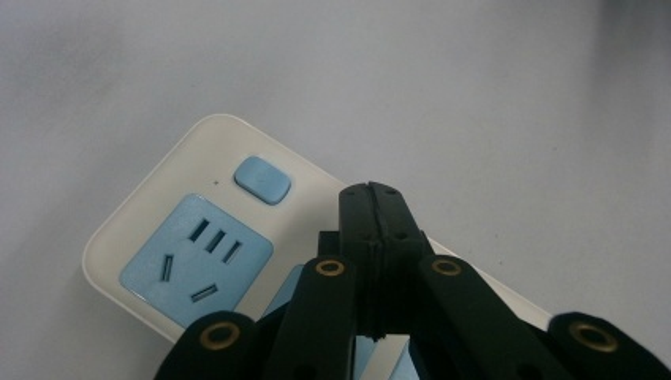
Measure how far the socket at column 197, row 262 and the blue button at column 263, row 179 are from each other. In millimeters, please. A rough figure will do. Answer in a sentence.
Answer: The socket at column 197, row 262 and the blue button at column 263, row 179 sit about 34 millimetres from each other.
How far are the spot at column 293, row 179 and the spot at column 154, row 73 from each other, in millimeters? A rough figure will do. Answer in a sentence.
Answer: In the real scene, the spot at column 293, row 179 and the spot at column 154, row 73 are separated by 95 millimetres, point to point.
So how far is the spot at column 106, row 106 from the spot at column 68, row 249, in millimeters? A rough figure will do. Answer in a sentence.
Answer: The distance of the spot at column 106, row 106 from the spot at column 68, row 249 is about 63 millimetres.
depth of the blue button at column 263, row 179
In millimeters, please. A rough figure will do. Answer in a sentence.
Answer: The depth of the blue button at column 263, row 179 is 119 millimetres.
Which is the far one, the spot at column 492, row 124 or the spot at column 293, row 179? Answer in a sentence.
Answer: Of the two, the spot at column 492, row 124 and the spot at column 293, row 179, the farther is the spot at column 492, row 124.
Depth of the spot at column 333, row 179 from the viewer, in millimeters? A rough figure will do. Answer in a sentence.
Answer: Along the camera's viewing axis, the spot at column 333, row 179 is 125 millimetres out.
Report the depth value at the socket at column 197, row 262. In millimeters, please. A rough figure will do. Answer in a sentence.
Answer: In camera coordinates, the socket at column 197, row 262 has a depth of 108 millimetres.
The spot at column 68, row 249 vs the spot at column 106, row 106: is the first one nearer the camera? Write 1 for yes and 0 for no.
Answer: 1
